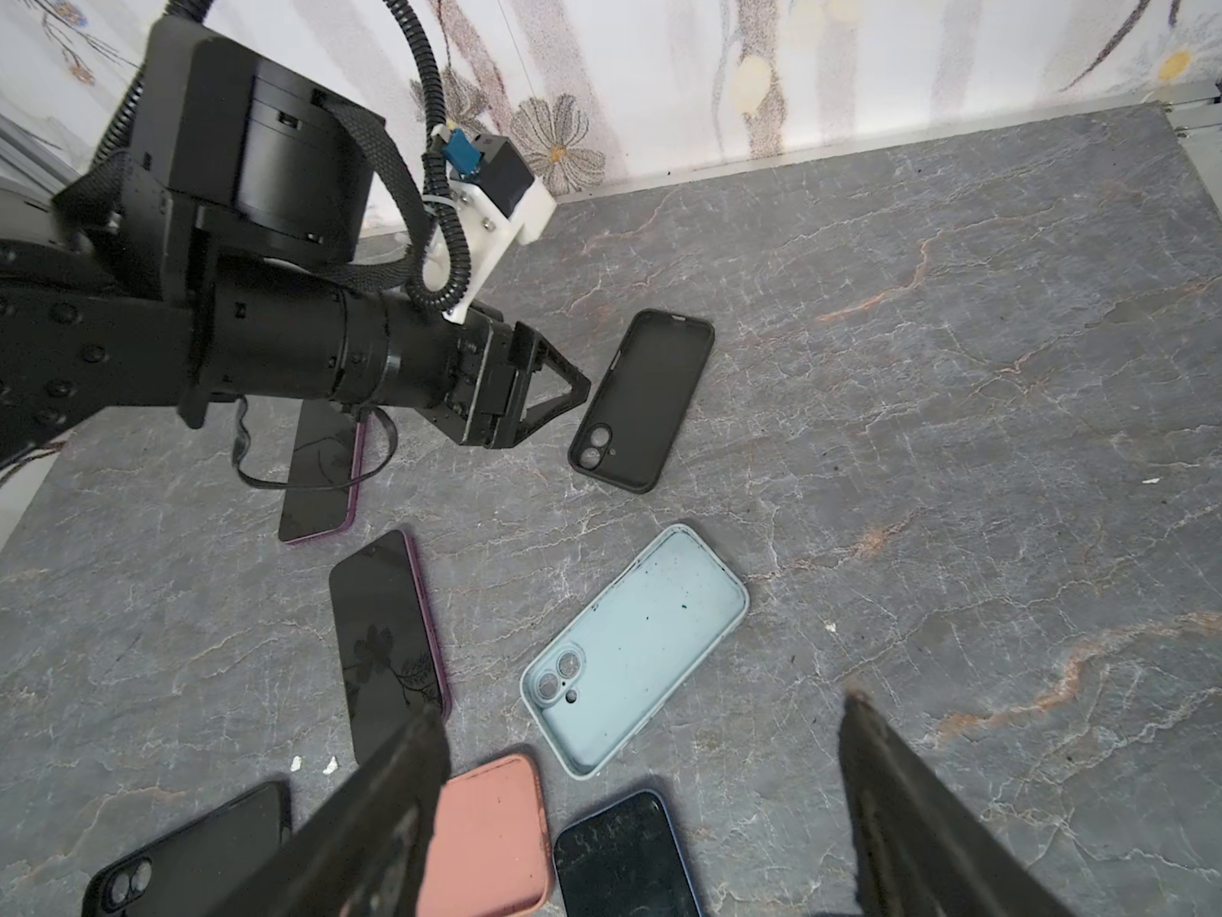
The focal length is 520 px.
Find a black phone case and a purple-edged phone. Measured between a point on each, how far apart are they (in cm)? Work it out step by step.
Black phone case: at (651, 380), depth: about 42.4 cm
Purple-edged phone: at (376, 584), depth: about 40.1 cm
Gap across the image: about 26.1 cm
Depth gap = 42.4 - 40.1 = 2.3 cm
Total distance = sqrt(gap across the image^2 + depth gap^2) = sqrt(26.1^2 + 2.3^2) = 26.2 cm
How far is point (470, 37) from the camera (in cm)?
47.4
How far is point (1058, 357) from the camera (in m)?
0.350
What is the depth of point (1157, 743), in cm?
25.6
